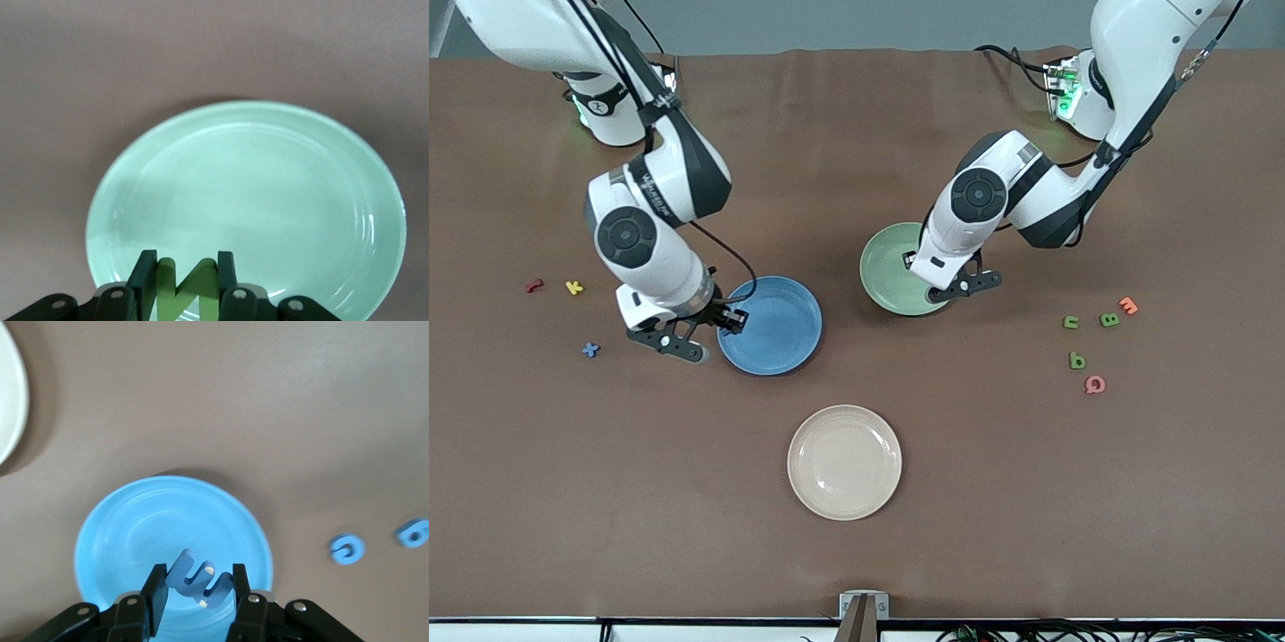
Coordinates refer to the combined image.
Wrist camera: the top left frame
From where the picture was taken, the point at (153, 276) is about 15.0 cm away.
The plate at (271, 189) has a depth from the camera of 20.9 cm.
The picture puts the green letter at (186, 289) at a depth of 14.6 cm.
The depth of the point at (391, 75) is 18.9 cm.
